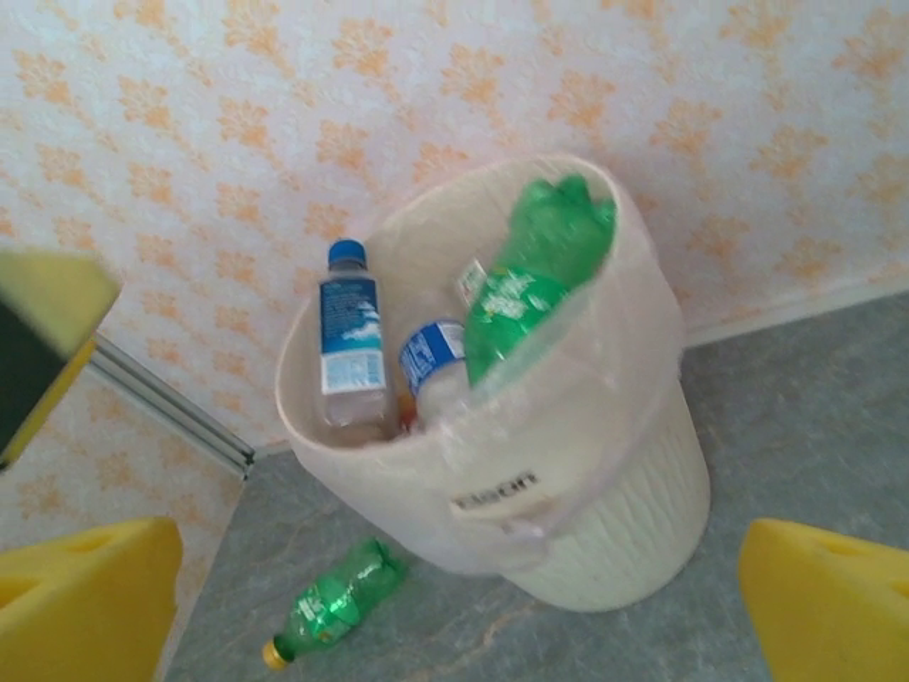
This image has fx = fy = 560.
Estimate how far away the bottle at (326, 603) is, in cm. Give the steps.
True span ≈ 5.8 cm
Opposite edges: (309, 585), (348, 628)
Span in the image = √((348 - 309)² + (628 - 585)²) = 58 px
Distance = focal length · true span / span in the image = 560 · 5.8 / 58 = 56.0 cm
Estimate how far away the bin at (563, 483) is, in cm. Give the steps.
True span ≈ 21.2 cm
Opposite edges: (322, 481), (683, 332)
Span in the image = √((683 - 322)² + (481 - 332)²) = 391 px
Distance = focal length · true span / span in the image = 560 · 21.2 / 391 = 30.4 cm
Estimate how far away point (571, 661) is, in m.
0.45
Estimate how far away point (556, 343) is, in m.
0.24
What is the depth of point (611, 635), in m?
0.45
